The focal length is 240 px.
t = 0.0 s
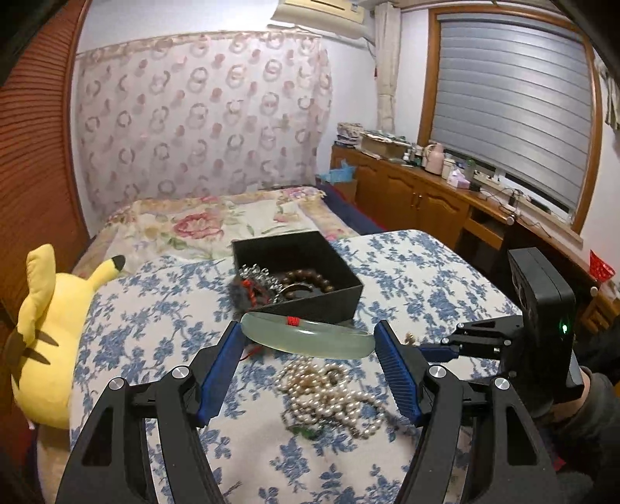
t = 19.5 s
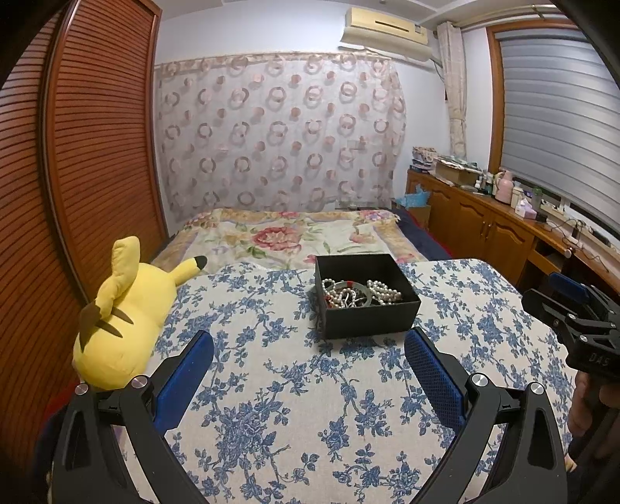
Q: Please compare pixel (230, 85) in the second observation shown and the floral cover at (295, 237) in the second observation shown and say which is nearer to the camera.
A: the floral cover at (295, 237) in the second observation shown
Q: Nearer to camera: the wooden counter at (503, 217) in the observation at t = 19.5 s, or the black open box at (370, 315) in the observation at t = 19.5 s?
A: the black open box
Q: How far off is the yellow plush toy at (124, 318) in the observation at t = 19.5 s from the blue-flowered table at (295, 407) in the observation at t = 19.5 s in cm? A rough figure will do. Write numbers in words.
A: forty-seven centimetres
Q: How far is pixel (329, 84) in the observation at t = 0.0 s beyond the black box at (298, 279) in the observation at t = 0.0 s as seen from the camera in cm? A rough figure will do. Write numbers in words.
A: one hundred forty-six centimetres
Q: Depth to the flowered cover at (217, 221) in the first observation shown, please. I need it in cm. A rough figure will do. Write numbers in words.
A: one hundred ten centimetres
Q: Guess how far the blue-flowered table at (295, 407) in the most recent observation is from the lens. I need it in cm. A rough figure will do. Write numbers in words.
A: twenty-two centimetres
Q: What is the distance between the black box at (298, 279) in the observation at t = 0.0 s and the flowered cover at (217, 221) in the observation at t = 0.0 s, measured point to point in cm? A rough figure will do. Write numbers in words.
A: ninety-one centimetres
